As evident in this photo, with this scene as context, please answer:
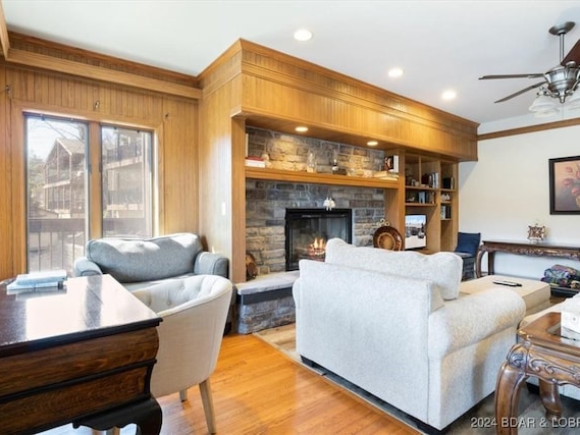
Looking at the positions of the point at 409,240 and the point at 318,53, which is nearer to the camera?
the point at 318,53

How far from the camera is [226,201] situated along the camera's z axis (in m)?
3.43

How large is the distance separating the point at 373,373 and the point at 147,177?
10.3ft

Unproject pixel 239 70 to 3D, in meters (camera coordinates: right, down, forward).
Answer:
(-0.48, -1.39, 3.16)

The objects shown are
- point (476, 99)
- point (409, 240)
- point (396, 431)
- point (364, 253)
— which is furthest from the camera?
point (409, 240)

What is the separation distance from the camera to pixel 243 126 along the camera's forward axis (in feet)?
11.3

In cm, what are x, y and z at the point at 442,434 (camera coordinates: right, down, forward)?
(81, 115, 176)

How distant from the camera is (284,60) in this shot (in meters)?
3.36

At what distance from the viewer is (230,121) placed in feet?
11.1

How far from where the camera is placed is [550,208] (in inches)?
200

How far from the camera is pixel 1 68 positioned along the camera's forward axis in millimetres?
2969

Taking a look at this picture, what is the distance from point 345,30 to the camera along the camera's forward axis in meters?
2.84

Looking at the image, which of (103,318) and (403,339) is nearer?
(103,318)

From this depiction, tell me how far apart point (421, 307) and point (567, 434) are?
1050mm

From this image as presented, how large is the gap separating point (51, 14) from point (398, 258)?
3215 mm

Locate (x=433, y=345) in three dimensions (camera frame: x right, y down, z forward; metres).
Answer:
(0.73, 0.65, 1.68)

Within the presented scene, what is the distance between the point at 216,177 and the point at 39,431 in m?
2.87

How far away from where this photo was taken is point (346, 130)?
3.95 m

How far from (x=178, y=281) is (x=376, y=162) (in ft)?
12.7

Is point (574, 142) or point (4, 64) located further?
point (574, 142)

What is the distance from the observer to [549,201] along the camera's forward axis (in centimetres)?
509

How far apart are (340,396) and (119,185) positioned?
121 inches

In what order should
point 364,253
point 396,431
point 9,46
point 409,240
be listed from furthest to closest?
point 409,240 → point 9,46 → point 364,253 → point 396,431
